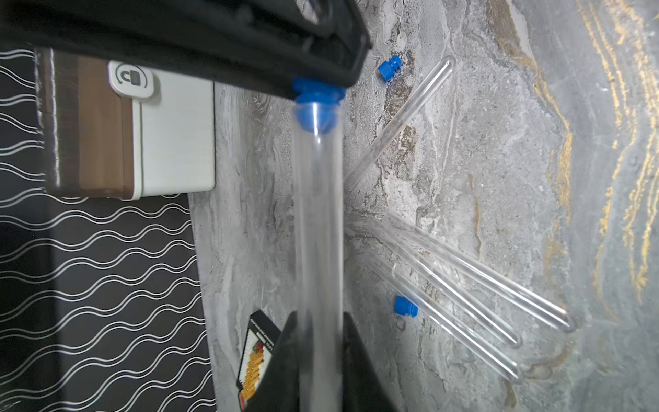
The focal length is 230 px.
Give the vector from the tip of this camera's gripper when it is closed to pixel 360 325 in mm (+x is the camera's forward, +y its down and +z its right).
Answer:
(174, 93, 42)

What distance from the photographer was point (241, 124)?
40.2 centimetres

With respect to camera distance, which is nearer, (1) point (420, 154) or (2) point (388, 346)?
(1) point (420, 154)

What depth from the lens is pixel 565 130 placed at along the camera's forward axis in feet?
0.536

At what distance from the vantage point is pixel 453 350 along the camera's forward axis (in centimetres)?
21.1

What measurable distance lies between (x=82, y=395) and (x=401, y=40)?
0.688 meters

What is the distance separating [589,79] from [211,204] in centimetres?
53.1

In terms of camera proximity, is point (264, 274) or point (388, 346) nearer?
point (388, 346)

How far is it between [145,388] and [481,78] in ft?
2.295

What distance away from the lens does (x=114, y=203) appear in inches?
18.71

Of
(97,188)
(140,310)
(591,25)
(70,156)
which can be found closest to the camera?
(591,25)

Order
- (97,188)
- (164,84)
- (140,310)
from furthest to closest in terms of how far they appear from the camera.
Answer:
(140,310), (164,84), (97,188)

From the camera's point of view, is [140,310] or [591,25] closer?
[591,25]

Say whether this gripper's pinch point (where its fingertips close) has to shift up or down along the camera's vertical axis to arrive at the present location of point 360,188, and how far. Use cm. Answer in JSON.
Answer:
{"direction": "up", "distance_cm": 5.7}

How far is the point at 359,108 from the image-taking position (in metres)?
0.261

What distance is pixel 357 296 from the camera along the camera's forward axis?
27.1 centimetres

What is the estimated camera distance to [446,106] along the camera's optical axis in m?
0.208

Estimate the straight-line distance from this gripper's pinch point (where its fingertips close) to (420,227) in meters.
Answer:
0.161

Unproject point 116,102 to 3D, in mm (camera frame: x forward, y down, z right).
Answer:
(325, -121, -295)

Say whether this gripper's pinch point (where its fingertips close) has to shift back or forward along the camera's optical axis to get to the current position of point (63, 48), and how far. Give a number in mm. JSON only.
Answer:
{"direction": "back", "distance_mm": 52}

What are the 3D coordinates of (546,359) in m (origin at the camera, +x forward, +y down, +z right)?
(0.173, 0.116, 0.166)

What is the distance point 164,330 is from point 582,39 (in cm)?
71.6

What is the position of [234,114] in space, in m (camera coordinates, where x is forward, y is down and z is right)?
(0.414, -0.135, -0.162)

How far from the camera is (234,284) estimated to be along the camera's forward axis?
0.433 m

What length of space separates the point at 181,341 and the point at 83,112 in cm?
45.0

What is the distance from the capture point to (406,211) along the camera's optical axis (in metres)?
0.233

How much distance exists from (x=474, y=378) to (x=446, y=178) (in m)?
0.167
